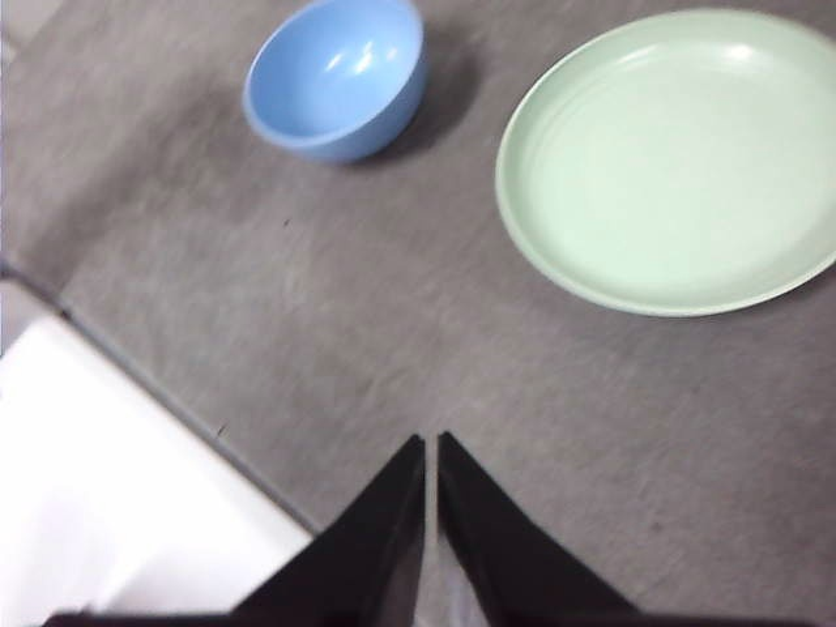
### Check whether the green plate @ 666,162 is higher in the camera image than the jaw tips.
yes

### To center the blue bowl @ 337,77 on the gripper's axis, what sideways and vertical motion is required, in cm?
left 7.2 centimetres; up 7.6 centimetres

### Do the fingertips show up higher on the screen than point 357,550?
yes

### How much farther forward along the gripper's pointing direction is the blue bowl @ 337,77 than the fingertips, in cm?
40.0 centimetres

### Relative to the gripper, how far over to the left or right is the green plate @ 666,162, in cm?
right 14.2 centimetres

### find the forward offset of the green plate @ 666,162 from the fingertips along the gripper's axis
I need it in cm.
25.8 centimetres

